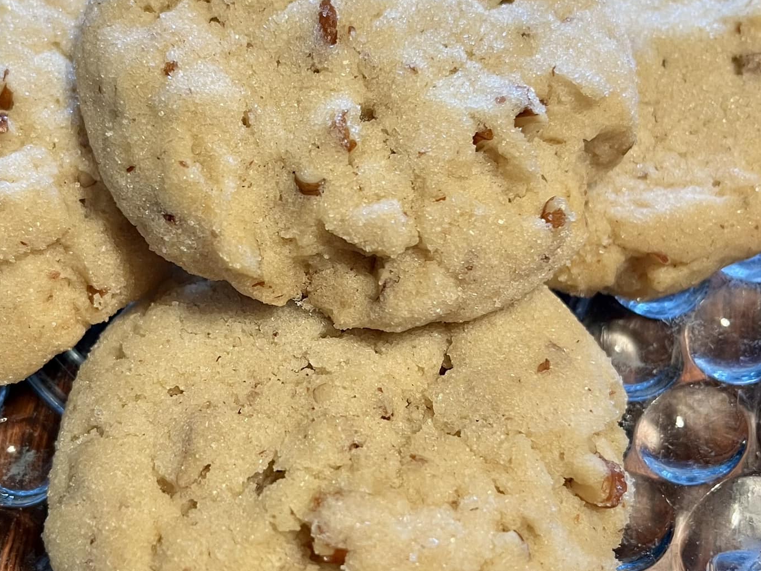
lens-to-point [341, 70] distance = 6.2 in.
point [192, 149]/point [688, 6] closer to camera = Point [192, 149].
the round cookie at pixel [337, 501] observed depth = 5.9 in.
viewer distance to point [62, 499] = 6.3 in.
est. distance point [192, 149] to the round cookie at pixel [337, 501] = 1.8 in.
